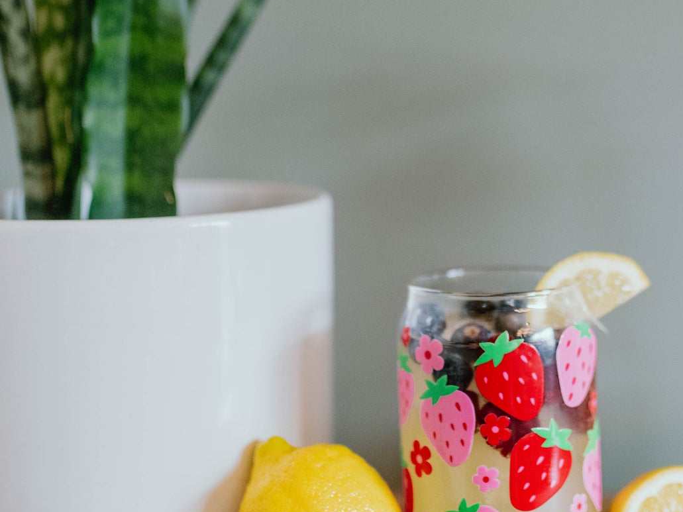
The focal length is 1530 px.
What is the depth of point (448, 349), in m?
0.526
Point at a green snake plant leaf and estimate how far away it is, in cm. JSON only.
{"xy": [142, 16], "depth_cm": 53.5}
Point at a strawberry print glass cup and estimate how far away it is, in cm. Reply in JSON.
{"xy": [498, 454], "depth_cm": 52.2}
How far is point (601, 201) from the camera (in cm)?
67.7
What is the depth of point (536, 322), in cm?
53.1
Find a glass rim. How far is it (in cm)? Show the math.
Location: (478, 289)
Endpoints: (409, 281), (577, 287)
Size in pixels = √((577 − 409)² + (287 − 281)²) = 168 px
True size ≈ 6.4 cm
Depth = focal length × true size ÷ size in pixels = 1530 × 6.4 ÷ 168 = 58.3 cm
